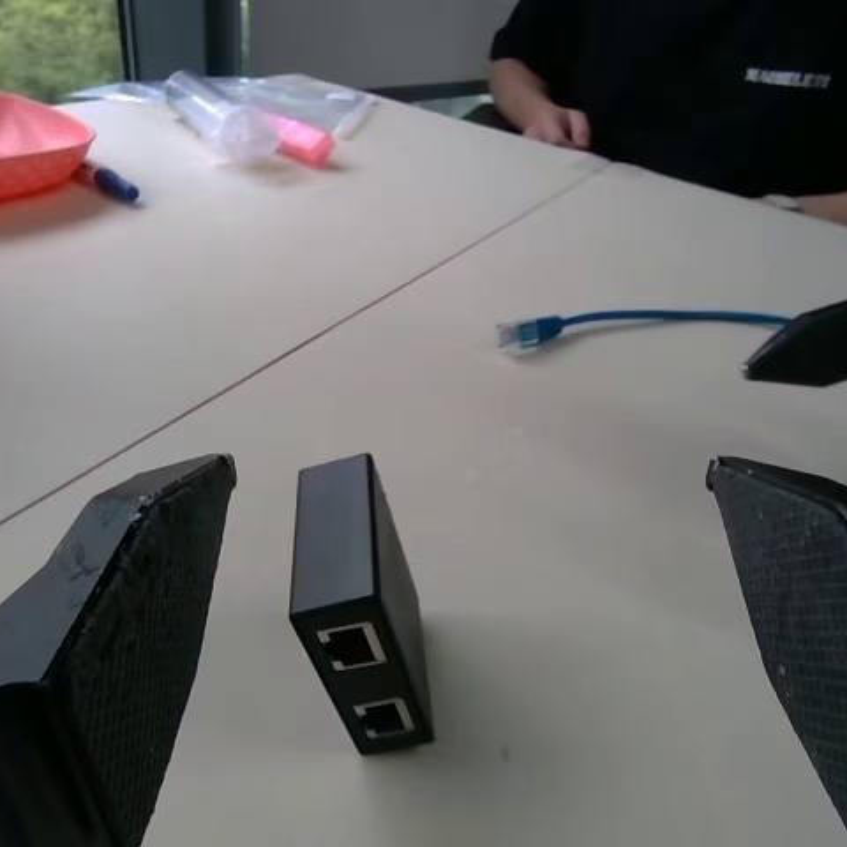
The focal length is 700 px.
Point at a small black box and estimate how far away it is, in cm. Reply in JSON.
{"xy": [359, 602], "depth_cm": 14.0}
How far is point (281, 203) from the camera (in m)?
0.490
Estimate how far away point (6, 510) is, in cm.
23.2
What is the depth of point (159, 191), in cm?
48.9
